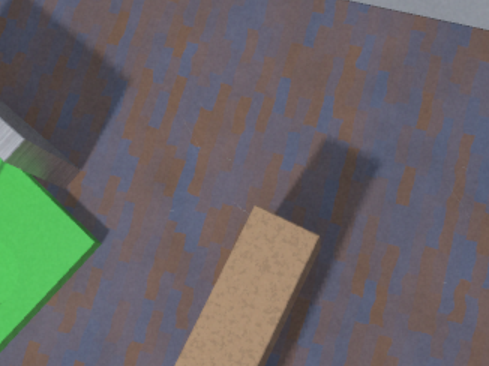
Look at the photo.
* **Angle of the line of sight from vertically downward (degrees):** 13
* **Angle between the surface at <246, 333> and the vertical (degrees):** 90
